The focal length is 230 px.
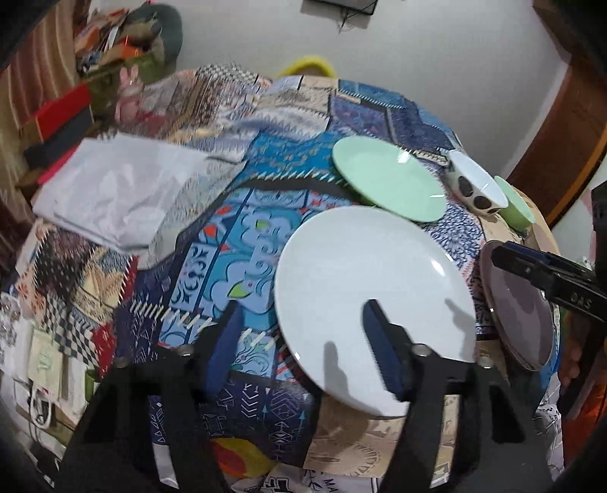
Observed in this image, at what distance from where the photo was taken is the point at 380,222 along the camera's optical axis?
23.3cm

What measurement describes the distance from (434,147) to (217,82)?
0.760 m

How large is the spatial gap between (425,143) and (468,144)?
1.616 m

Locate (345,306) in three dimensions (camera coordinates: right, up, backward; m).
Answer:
(0.033, -0.048, -0.176)

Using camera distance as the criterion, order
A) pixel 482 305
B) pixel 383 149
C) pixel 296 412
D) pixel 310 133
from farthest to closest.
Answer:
pixel 310 133
pixel 383 149
pixel 482 305
pixel 296 412

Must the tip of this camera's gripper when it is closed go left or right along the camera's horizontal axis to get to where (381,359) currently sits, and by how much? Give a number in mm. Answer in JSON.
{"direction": "right", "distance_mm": 32}

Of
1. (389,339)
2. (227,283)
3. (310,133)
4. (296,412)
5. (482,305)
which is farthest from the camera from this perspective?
(310,133)

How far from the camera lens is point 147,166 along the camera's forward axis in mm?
400

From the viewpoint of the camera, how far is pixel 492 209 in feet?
0.946

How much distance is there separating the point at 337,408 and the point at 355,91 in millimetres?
871

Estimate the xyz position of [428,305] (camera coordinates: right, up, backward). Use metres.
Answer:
(0.120, -0.058, -0.197)

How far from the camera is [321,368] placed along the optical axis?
0.435ft

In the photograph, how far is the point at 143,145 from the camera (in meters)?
0.410

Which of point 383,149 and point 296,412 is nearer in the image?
point 296,412

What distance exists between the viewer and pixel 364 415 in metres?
0.128

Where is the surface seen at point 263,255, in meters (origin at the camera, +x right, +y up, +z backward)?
(-0.035, -0.008, -0.201)

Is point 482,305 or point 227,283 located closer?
point 227,283

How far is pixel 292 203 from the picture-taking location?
0.817 ft

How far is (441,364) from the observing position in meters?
0.063

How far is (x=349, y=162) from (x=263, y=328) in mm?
247

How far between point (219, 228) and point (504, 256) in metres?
0.261

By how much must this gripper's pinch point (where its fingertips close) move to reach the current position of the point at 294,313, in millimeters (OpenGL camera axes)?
(-6, -11, -23)

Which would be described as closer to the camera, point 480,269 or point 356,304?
point 356,304

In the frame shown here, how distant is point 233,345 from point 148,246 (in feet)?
1.189

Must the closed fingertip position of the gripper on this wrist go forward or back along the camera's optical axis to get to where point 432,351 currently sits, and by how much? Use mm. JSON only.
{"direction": "back", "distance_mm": 60}

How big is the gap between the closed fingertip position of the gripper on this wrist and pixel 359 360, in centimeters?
6.2

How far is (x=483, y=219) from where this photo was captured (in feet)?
0.966
